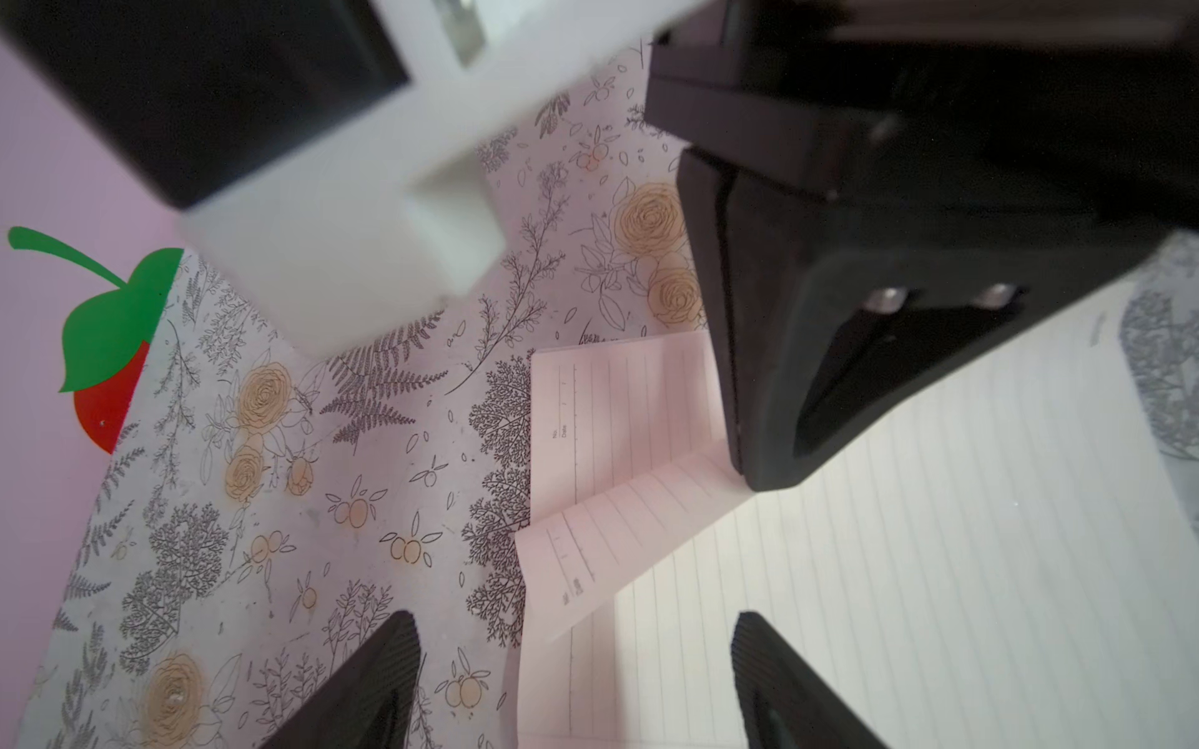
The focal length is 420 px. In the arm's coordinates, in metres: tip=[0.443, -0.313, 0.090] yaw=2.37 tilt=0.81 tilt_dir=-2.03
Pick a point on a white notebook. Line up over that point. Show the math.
White notebook: pixel (972, 570)
Going straight down, the gripper lands at: (642, 583)
Gap right in the image ≈ 0.108 m
Gap up in the image ≈ 0.007 m
Image right, in the arm's axes = (cos(yaw), sin(yaw)) = (cos(2.37), sin(2.37)) = (-0.717, 0.697)
Image up, in the arm's axes = (-sin(yaw), cos(yaw)) = (-0.697, -0.717)
Move = gap right × image right + gap up × image up = 0.108 × (-0.717, 0.697) + 0.007 × (-0.697, -0.717) = (-0.082, 0.070) m
Goal = tip + move = (0.443, -0.313) + (-0.082, 0.070) = (0.361, -0.243) m
Length of the move = √((-0.082)² + 0.070²) = 0.108 m
Lined up before the move (within 0.02 m)? 0.108 ≥ 0.02, so no
